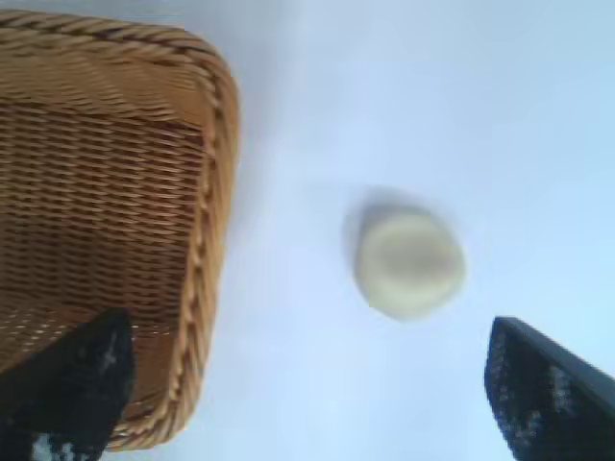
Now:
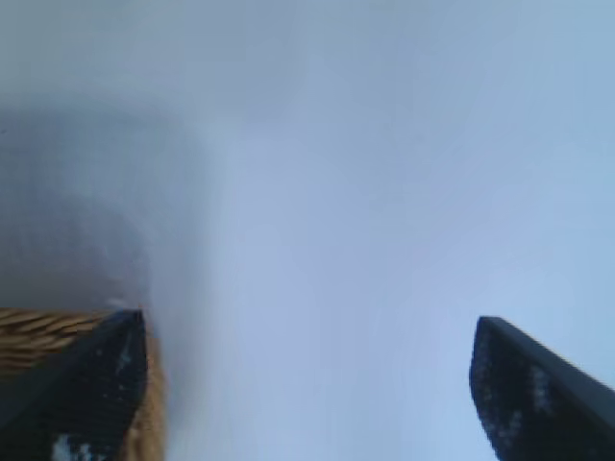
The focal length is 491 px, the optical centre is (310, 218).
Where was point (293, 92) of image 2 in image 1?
out of view
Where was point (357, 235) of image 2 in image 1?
[432, 24]
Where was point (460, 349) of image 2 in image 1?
[531, 151]
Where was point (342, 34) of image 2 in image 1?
out of view
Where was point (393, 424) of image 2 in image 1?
[450, 226]
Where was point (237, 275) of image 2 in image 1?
[303, 61]
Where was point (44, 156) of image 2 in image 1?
out of view
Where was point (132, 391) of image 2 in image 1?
on the gripper
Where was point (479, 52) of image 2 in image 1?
out of view
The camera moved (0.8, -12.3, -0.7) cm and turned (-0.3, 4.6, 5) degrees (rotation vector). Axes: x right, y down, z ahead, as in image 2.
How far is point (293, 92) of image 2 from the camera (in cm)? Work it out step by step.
In image 1: out of view, so can't triangulate
Depth by eye ~ 27.9 cm
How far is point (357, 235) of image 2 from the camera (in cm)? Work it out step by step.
In image 1: (432, 24)
Lens distortion: small
Without the rotation = (432, 24) rotated by (0.3, -4.6, -5) degrees = (374, 16)
Shift in y = 16 - 235 = -219 px
Pixels from centre = 16 - 218 = -202 px
Depth = (focal length * move down - pixels from centre * move ahead) / shift = (491 * (-12.3) - (-202) * (-0.7)) / (-219) = (-6039.3 - 141.4) / (-219) = -6180.7 / (-219) = 28.2 cm
